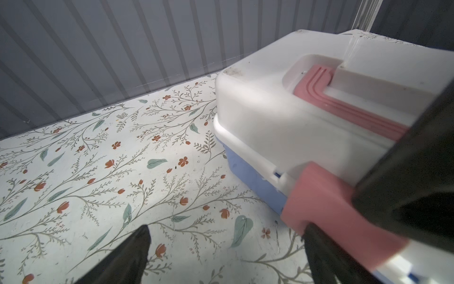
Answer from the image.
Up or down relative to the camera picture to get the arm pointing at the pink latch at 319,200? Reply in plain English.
Shift up.
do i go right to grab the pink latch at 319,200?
yep
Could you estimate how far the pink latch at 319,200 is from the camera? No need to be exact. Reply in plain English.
Approximately 9 centimetres.
